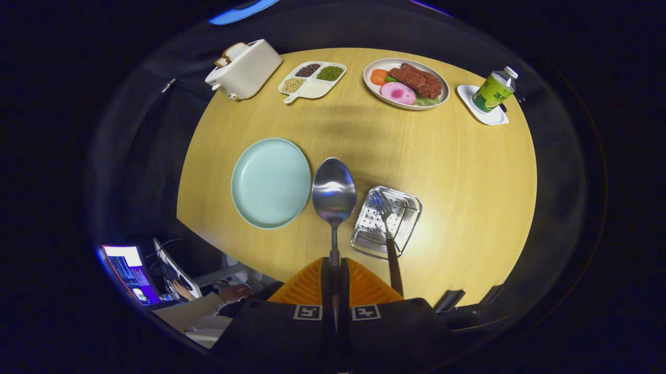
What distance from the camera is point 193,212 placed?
405mm

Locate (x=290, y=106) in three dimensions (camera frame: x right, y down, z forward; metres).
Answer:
(-0.116, -0.249, 0.358)

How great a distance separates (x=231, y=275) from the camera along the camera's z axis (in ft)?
3.77

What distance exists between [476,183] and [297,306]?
14.55 inches

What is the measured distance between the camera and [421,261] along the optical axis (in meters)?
0.27

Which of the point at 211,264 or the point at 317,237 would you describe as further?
the point at 211,264

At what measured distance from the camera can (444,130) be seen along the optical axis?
0.28 meters

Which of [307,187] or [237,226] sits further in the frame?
[237,226]

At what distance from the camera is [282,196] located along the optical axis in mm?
336

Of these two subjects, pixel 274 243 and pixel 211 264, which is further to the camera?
pixel 211 264

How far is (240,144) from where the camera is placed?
0.38 m

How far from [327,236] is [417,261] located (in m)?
0.18

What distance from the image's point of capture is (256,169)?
1.157 ft

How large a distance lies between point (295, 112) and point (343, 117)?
12.0cm

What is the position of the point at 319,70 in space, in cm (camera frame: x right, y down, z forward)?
(-4.7, -37.4, 33.5)

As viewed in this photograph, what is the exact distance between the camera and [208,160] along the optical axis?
1.325 feet

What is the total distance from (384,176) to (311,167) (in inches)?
5.61

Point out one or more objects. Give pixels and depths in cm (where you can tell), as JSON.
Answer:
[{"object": "spoon", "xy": [333, 195], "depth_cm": 14.7}, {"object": "toaster", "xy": [244, 70]}, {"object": "desk", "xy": [468, 182], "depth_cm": 26.4}, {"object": "pale green plate", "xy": [270, 182], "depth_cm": 34.5}, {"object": "wire cutlery holder", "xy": [370, 223]}, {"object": "bottle", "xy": [494, 89]}]
